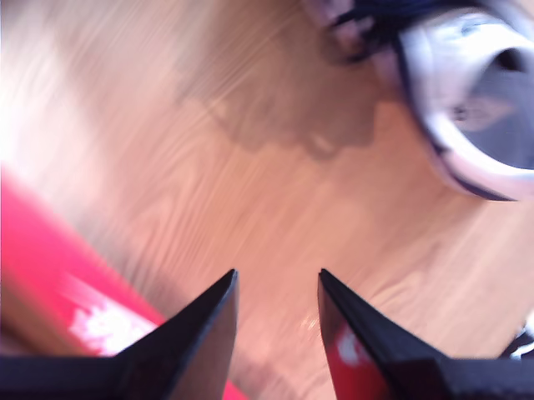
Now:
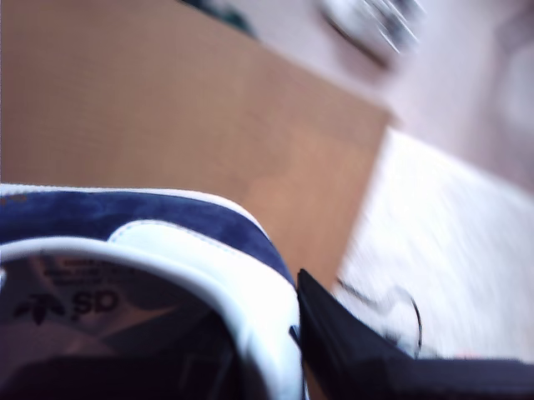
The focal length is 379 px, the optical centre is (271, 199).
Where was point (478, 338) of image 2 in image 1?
out of view
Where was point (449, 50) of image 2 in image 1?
out of view
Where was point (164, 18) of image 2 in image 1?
out of view
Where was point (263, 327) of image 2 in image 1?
moved
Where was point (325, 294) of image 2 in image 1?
on the gripper
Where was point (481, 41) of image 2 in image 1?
out of view
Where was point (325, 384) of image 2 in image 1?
on the gripper
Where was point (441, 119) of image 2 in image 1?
out of view
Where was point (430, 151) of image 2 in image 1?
out of view
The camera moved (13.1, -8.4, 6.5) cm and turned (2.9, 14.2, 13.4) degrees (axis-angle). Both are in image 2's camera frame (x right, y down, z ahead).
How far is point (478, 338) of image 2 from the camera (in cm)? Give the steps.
Match in image 1: out of view, so can't triangulate
Depth ≈ 36.3 cm
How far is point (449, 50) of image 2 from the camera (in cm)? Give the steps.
Match in image 1: out of view, so can't triangulate
Depth ≈ 37.2 cm
